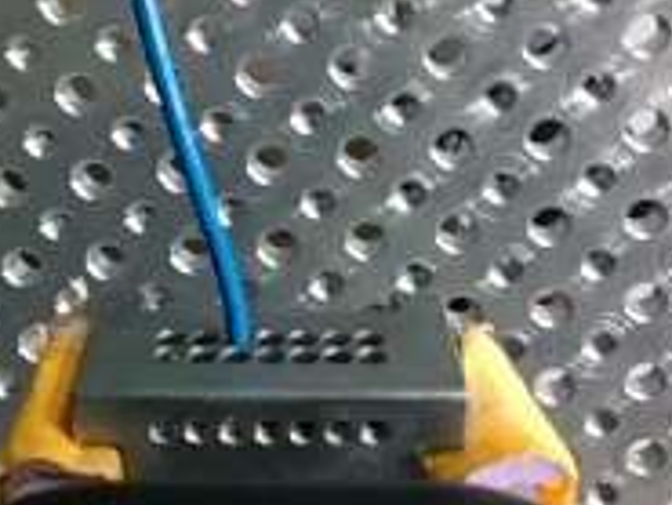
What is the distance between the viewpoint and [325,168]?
0.789 feet

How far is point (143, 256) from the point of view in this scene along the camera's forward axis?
24.9 cm

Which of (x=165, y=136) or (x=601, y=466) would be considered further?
(x=601, y=466)

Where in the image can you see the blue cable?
(179, 99)

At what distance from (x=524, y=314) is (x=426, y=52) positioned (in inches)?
2.54

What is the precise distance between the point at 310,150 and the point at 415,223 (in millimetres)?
29

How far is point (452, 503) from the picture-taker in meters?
0.08

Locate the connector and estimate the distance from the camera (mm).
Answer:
(277, 390), 113 mm

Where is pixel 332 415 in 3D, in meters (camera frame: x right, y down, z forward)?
(0.000, 0.017, 0.114)

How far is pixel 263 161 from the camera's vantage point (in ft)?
0.80

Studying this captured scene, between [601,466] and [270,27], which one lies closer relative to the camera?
[270,27]

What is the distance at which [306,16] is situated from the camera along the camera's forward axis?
22.9 cm

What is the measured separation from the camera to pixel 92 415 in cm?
11.3

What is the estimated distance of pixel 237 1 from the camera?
8.94 inches

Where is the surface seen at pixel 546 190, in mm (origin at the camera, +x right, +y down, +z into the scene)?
(46, -14, 242)

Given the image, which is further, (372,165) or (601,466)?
(601,466)

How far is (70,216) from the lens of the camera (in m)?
0.24

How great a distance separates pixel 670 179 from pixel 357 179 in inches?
2.62
